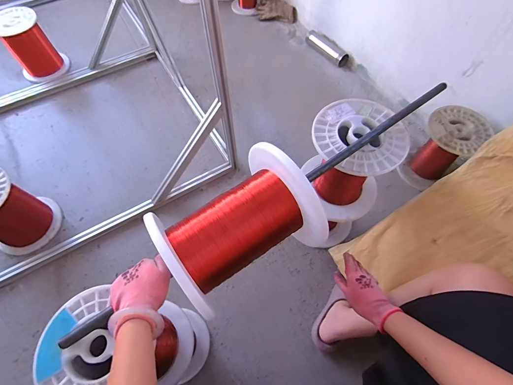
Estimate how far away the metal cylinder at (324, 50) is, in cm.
137.3
